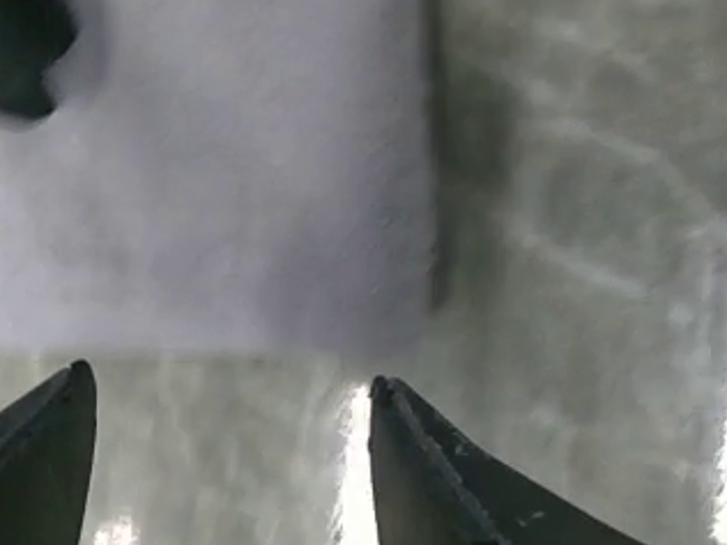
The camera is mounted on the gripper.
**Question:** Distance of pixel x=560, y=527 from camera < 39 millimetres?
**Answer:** No

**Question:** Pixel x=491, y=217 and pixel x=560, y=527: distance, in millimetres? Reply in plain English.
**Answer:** Taking depth into account, pixel x=491, y=217 and pixel x=560, y=527 are 138 millimetres apart.

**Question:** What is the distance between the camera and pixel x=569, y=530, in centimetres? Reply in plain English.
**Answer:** Looking through the camera, pixel x=569, y=530 is about 8.7 centimetres away.

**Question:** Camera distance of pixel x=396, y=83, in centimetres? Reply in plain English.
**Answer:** The range from the camera to pixel x=396, y=83 is 22.1 centimetres.

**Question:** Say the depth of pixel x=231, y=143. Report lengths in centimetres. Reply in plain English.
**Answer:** The distance between the lens and pixel x=231, y=143 is 23.2 centimetres.

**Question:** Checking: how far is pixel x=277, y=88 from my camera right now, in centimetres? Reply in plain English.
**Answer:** The camera sees pixel x=277, y=88 at a depth of 22.8 centimetres.

